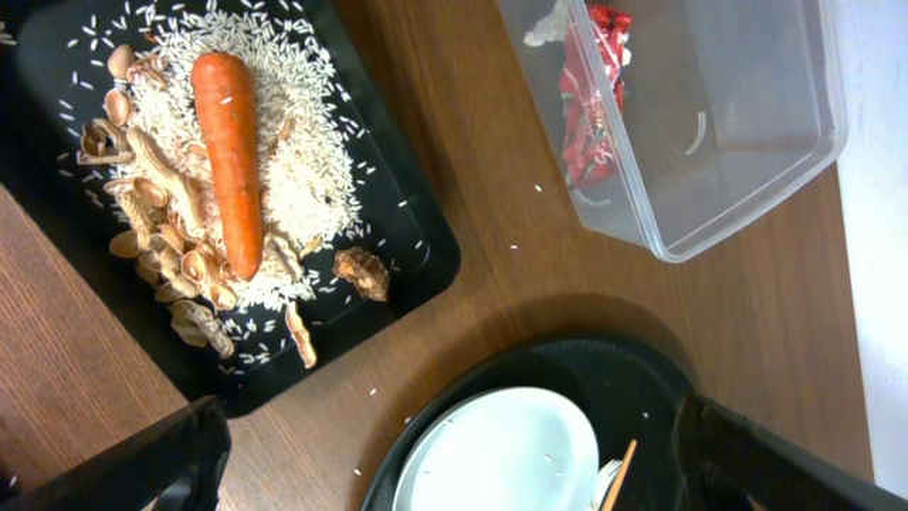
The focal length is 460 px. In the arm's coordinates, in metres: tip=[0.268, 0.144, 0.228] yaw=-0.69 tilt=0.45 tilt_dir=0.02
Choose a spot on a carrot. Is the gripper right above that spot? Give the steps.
Carrot: at (222, 77)
Going straight down, the gripper lands at: (334, 251)
Error right in the image ≈ -0.060 m
Error up in the image ≈ 0.104 m
Image right, in the arm's axes = (cos(yaw), sin(yaw)) = (cos(-0.69), sin(-0.69)) = (0.771, -0.637)
Image up, in the arm's axes = (-sin(yaw), cos(yaw)) = (0.637, 0.771)
Move = error right * image right + error up * image up = -0.060 * (0.771, -0.637) + 0.104 * (0.637, 0.771) = (0.020, 0.118) m
Target = tip + move = (0.268, 0.144) + (0.020, 0.118) = (0.288, 0.262) m
Distance to move = sqrt(0.020^2 + 0.118^2) = 0.120 m
Lined up (within 0.02 m)? 0.120 >= 0.02, so no
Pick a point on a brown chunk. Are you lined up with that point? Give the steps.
Brown chunk: at (361, 268)
Going straight down, the gripper lands at: (334, 251)
Error right in the image ≈ 0.015 m
Error up in the image ≈ -0.010 m
Image right, in the arm's axes = (cos(yaw), sin(yaw)) = (cos(-0.69), sin(-0.69)) = (0.771, -0.637)
Image up, in the arm's axes = (-sin(yaw), cos(yaw)) = (0.637, 0.771)
Move = error right * image right + error up * image up = 0.015 * (0.771, -0.637) + (-0.010) * (0.637, 0.771) = (0.005, -0.017) m
Target = tip + move = (0.268, 0.144) + (0.005, -0.017) = (0.273, 0.127) m
Distance to move = sqrt(0.005^2 + (-0.017)^2) = 0.018 m
Lined up (within 0.02 m)? 0.018 < 0.02, so yes
